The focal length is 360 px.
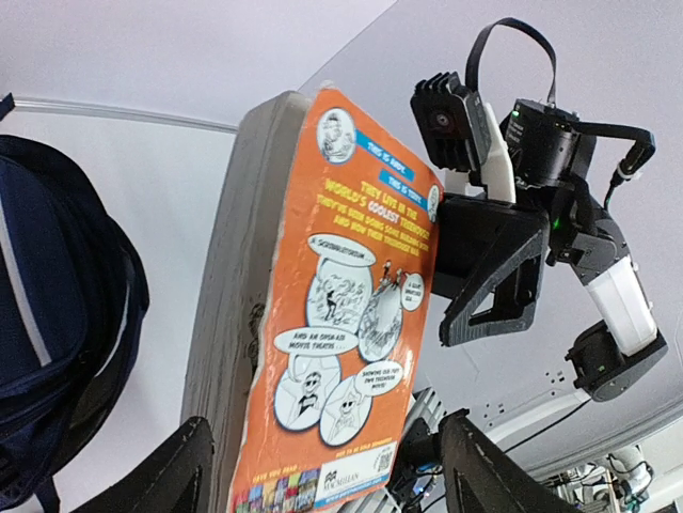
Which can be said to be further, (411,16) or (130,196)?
(411,16)

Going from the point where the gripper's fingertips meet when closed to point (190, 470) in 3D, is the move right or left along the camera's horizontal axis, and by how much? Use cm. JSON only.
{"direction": "left", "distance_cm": 3.6}

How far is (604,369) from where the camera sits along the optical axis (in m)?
0.345

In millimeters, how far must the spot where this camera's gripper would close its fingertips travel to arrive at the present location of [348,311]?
67

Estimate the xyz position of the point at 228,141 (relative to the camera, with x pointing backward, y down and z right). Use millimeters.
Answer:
(-739, -233, -223)

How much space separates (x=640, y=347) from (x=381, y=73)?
0.694m

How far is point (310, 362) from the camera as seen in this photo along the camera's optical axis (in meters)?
0.142

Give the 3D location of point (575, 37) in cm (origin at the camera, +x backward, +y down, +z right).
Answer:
(-50.2, -40.3, 46.3)

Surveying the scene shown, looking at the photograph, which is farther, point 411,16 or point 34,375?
point 411,16

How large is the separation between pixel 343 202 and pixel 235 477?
11.7 cm

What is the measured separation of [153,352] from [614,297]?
0.507 meters

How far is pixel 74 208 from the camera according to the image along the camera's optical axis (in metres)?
0.307

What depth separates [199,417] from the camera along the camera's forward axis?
8.7 centimetres

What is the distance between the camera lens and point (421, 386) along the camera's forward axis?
2.504 ft

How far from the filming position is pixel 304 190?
0.131 m

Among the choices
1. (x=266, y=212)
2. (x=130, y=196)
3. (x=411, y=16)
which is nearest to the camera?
(x=266, y=212)

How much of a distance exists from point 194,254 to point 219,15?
15.72 inches

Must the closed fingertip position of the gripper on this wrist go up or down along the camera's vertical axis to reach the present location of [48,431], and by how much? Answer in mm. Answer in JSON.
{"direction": "down", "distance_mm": 86}

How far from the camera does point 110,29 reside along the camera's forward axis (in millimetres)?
403

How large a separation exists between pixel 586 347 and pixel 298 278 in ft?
1.399

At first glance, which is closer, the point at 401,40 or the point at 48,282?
the point at 48,282

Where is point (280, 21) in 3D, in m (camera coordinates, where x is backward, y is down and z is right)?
(-0.587, -0.428, -0.098)

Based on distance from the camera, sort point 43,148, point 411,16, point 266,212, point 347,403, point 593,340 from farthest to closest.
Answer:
1. point 411,16
2. point 593,340
3. point 43,148
4. point 347,403
5. point 266,212

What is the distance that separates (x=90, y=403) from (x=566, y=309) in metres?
0.737

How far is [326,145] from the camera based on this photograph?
0.445 feet

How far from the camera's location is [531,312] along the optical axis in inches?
7.51

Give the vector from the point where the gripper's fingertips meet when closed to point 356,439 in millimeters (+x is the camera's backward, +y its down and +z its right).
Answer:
(-79, 47, 13)
